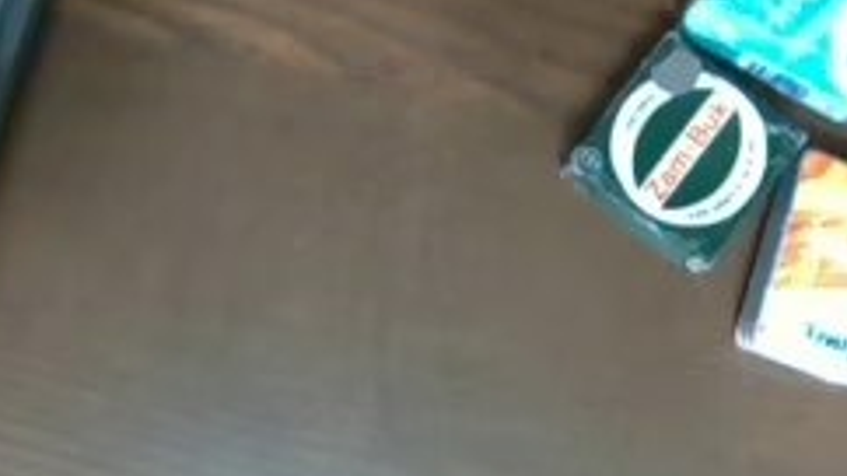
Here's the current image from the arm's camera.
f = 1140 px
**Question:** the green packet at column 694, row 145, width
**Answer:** 6.2 centimeters

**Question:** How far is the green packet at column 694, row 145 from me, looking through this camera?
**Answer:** 40.1 centimeters

